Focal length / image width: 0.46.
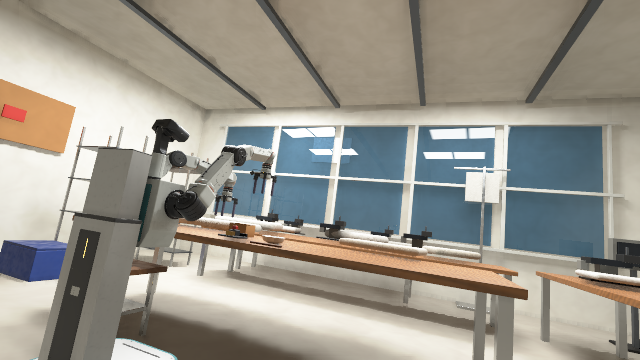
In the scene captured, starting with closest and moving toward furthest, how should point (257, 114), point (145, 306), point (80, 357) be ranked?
point (80, 357) < point (145, 306) < point (257, 114)

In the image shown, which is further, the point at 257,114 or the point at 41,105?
the point at 257,114

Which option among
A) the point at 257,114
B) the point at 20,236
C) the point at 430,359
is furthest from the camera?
the point at 257,114

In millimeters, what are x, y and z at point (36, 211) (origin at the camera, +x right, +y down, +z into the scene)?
(-4398, 489, 4721)

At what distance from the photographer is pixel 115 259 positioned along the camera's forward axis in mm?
1187

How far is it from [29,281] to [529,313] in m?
6.598

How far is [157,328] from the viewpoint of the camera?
2406 millimetres

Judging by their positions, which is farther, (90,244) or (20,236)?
(20,236)

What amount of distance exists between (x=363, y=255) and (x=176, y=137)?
4.959 ft

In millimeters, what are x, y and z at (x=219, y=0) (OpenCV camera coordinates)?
(-1271, -2271, 3849)

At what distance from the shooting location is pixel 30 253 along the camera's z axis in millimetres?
3256

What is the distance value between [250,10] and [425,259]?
3.799 metres

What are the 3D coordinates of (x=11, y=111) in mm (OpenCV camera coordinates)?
(-4359, -968, 4299)

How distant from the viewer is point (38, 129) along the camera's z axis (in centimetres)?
461.5

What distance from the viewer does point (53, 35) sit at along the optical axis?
4.783m

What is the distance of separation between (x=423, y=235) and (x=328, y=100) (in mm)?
3621

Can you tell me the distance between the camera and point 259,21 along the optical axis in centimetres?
415.6

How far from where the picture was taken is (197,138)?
25.361 feet

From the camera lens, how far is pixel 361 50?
14.818 feet

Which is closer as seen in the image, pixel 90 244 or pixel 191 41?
pixel 90 244

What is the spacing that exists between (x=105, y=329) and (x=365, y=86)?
5.265 meters

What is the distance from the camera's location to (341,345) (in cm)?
254.7

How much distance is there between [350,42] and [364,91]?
1531 mm
